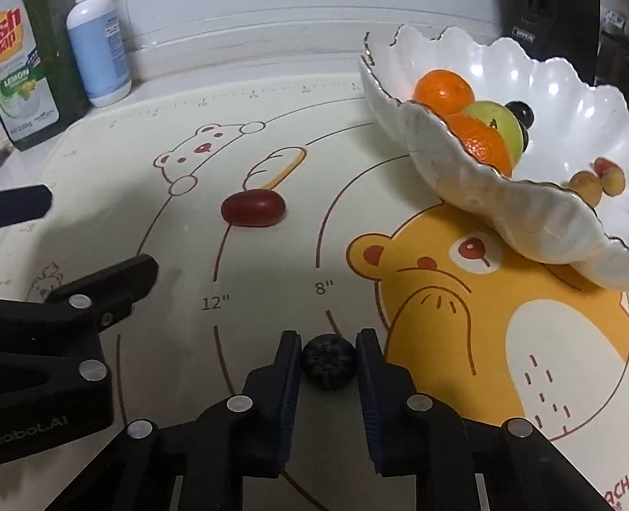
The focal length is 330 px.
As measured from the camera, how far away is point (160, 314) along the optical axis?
14.4 centimetres

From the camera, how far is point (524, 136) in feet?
0.633

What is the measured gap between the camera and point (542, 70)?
23.8cm

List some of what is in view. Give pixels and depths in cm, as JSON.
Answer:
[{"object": "mat", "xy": [267, 139], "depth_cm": 23.5}, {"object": "fruit bowl", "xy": [592, 123], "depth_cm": 21.9}, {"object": "blueberry", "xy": [328, 361], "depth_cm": 11.5}]

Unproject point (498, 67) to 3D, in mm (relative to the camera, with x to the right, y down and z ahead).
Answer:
(177, -182, 250)

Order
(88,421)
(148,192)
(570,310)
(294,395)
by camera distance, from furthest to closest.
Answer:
(148,192) → (570,310) → (294,395) → (88,421)

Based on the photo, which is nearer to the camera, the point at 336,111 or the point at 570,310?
the point at 570,310

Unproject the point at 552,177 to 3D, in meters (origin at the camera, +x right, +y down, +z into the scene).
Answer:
(0.176, -0.058, 0.198)

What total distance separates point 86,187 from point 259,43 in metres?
0.277

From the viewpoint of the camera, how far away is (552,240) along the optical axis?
10.7cm

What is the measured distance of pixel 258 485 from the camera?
0.098 metres

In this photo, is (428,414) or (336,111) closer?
(428,414)

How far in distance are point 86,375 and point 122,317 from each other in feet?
0.136

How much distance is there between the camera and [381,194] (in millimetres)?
193

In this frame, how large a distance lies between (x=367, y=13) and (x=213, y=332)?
0.427 m

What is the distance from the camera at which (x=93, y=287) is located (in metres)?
0.093

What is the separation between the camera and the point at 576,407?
105 mm

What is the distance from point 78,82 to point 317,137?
0.995 feet
